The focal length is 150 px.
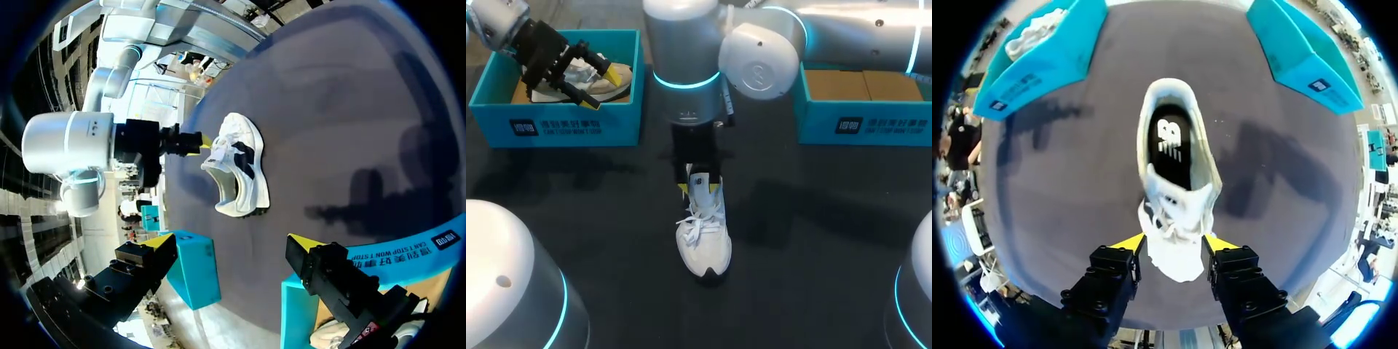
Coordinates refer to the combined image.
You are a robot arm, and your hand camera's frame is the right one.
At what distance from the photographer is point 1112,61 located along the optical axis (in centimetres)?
21.9

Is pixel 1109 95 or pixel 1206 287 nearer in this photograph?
pixel 1109 95

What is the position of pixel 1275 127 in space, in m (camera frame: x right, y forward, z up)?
(0.205, 0.251, 0.106)

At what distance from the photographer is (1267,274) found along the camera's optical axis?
27.7 centimetres

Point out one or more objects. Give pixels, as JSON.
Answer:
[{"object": "raised tongue", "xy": [1183, 201]}]

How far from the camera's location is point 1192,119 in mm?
156

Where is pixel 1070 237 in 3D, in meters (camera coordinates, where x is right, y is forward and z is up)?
(-0.212, 0.242, -0.119)

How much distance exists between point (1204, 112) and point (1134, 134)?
0.123 m

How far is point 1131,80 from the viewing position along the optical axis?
0.227 metres

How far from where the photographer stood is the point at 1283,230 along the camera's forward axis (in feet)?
0.885

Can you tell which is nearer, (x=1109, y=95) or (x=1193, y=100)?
(x=1193, y=100)

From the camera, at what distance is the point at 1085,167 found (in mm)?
235

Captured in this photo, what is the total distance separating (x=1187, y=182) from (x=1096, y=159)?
156 millimetres

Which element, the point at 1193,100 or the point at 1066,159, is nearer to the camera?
the point at 1193,100

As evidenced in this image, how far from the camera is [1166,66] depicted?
22.8 cm

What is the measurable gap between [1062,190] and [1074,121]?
132 millimetres

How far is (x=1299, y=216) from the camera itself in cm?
27.2

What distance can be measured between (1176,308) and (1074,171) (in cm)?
37.1
